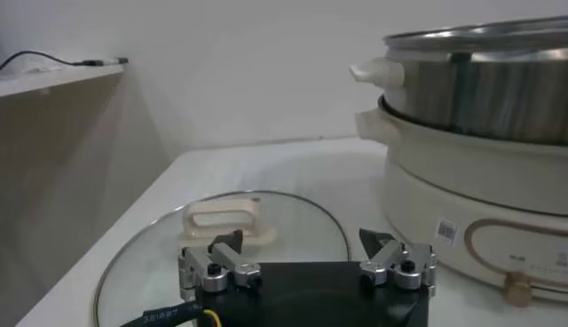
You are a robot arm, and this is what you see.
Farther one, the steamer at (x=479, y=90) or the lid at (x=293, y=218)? It would be the lid.
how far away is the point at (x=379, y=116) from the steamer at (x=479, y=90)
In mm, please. roughly 116 millimeters
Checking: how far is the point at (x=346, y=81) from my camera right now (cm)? I'd estimate 63.2 centimeters.
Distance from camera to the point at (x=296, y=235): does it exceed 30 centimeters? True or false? True.
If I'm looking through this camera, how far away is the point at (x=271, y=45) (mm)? Approximately 611 millimeters.
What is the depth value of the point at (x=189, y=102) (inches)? Its depth is about 26.4 inches.
